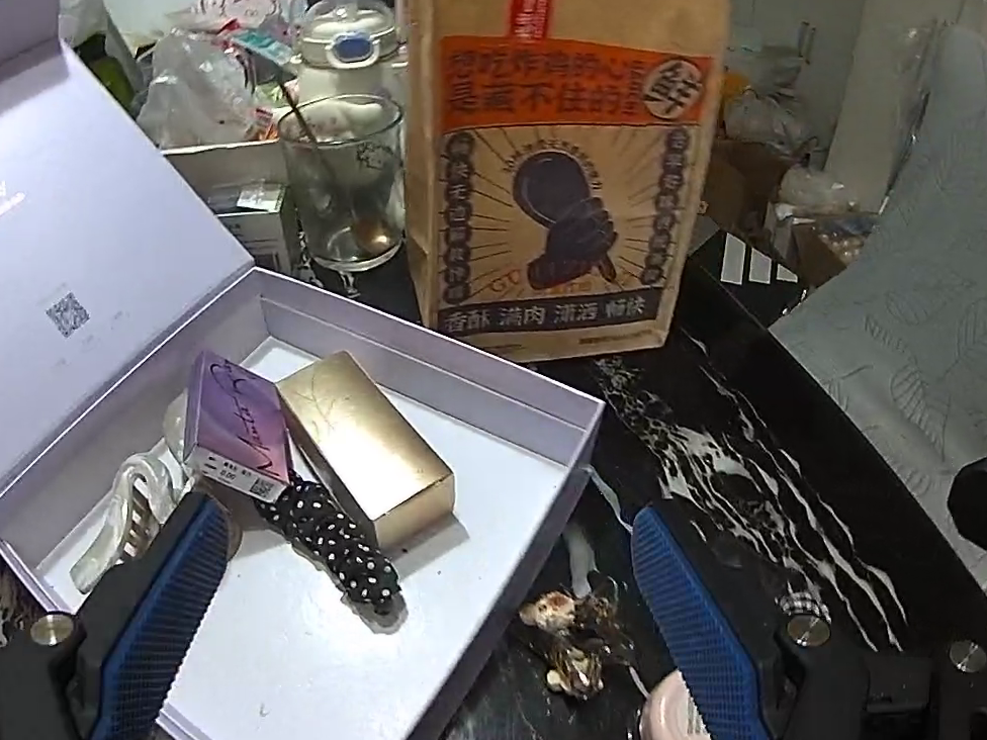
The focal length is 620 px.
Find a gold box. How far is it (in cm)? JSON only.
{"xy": [362, 447], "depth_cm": 28.6}
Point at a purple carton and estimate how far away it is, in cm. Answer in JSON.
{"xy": [238, 447], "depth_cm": 27.4}
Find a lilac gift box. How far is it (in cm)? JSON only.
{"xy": [13, 265], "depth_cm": 28.1}
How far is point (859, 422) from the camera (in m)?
0.625
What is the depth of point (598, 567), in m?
0.277
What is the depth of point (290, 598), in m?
0.268
